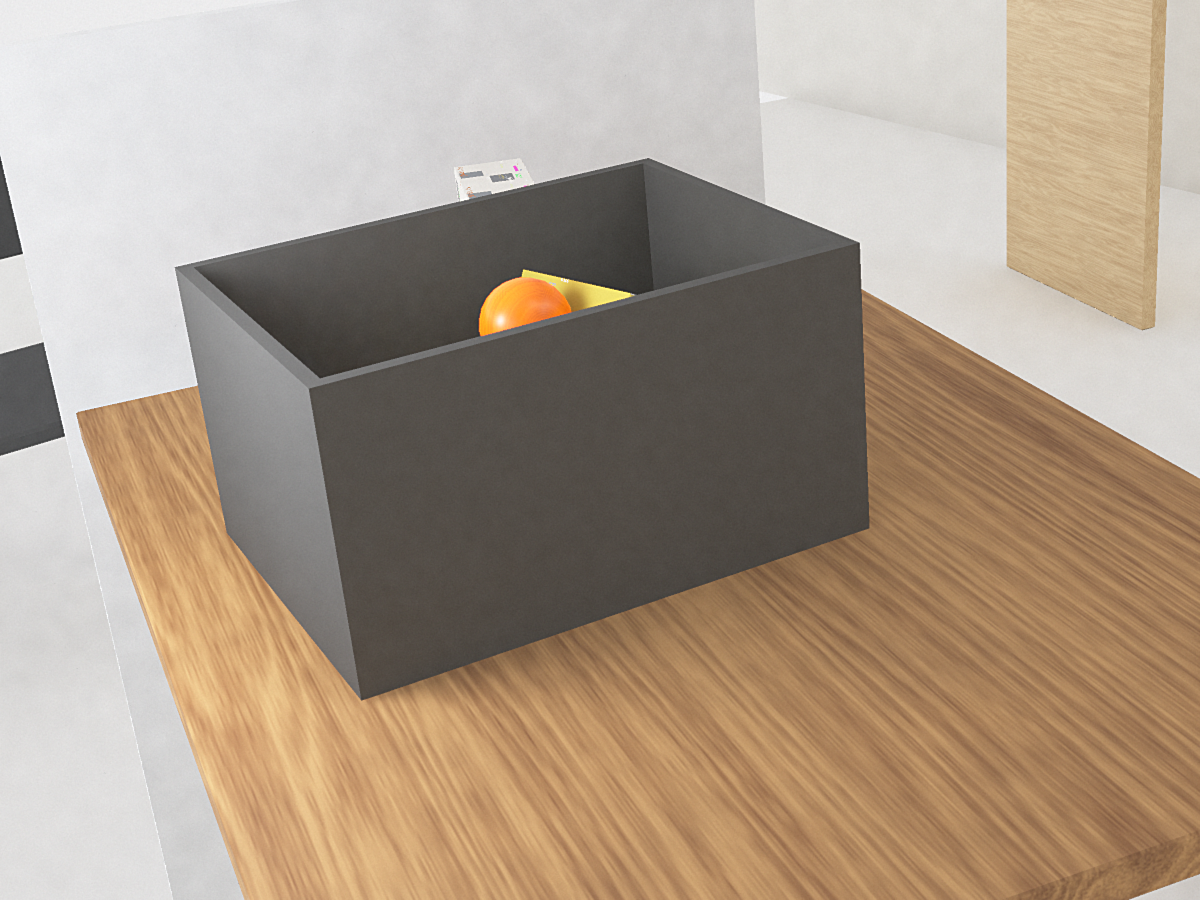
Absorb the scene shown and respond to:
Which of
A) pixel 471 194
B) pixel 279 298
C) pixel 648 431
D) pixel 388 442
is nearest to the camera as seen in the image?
pixel 388 442

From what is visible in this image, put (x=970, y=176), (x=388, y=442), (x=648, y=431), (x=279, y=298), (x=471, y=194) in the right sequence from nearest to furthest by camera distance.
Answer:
(x=388, y=442)
(x=648, y=431)
(x=279, y=298)
(x=471, y=194)
(x=970, y=176)

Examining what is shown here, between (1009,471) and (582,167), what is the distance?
67.9 cm

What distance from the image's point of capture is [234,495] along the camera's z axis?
1.366 meters

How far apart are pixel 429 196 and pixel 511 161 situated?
27.1cm

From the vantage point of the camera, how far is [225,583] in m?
1.351

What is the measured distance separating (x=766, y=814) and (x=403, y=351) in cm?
55.5

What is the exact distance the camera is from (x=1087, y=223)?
13.949 ft

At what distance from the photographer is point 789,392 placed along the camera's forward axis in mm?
1262

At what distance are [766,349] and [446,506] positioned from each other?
0.815 ft

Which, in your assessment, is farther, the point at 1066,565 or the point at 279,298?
the point at 279,298

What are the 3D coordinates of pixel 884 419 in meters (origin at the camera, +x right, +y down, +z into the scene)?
(0.237, -0.025, 1.513)

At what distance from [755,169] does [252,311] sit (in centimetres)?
77.6

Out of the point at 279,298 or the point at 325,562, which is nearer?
the point at 325,562

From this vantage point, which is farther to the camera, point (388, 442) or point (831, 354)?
point (831, 354)

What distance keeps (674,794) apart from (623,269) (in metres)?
0.570

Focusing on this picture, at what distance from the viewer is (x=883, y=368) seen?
161.4 cm

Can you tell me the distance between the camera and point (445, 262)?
4.687 feet

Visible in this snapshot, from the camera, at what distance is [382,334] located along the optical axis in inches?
56.05

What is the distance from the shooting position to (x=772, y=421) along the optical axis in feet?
4.145

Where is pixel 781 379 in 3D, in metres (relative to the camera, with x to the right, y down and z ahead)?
(0.125, -0.049, 1.255)

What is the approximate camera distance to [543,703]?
115.9cm

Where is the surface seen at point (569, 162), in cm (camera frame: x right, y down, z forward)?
(-3.2, -30.0, 189.8)
